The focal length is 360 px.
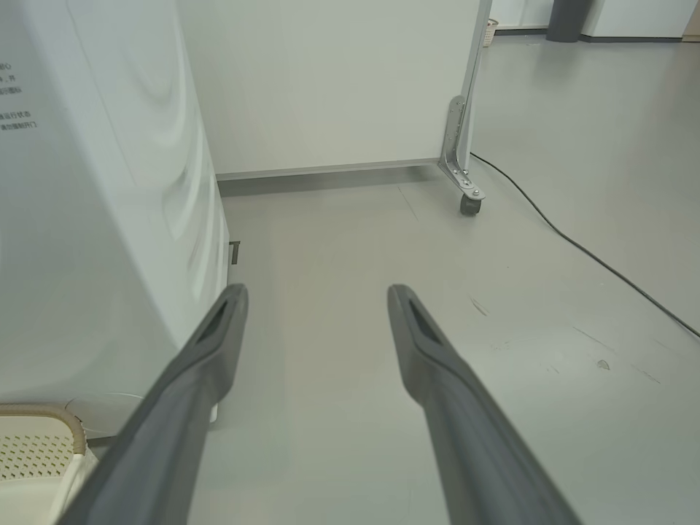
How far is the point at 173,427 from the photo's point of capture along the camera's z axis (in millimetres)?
61

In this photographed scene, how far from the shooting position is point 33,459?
1.178ft

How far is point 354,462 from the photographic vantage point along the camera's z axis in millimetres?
448

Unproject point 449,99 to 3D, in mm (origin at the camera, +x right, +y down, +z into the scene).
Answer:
(229, -382, 897)

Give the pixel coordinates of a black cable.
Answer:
[601, 262]

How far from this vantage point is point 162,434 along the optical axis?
0.193 ft

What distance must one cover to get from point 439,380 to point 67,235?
0.29 metres

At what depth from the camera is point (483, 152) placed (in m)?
1.22

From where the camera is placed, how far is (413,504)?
0.41m

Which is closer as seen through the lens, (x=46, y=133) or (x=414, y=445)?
(x=46, y=133)

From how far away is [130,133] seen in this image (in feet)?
0.96

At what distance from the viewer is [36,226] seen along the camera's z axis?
0.759 feet

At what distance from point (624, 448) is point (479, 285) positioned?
33.3cm

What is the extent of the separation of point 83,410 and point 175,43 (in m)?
0.53

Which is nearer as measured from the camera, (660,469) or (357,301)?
(660,469)

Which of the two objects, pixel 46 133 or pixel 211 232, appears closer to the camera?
pixel 46 133

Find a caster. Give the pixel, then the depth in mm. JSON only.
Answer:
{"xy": [471, 206], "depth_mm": 888}

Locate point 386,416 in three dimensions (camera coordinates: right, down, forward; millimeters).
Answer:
(51, 219, 500)

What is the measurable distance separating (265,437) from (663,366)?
2.062 ft
